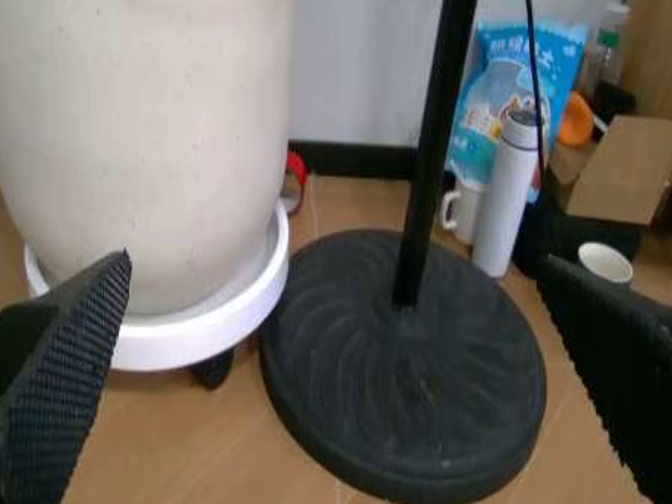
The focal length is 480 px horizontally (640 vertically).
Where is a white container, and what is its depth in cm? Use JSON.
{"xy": [516, 155], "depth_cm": 78.8}
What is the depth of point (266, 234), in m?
0.685
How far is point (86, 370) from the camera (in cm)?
9.6
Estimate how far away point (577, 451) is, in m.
0.654
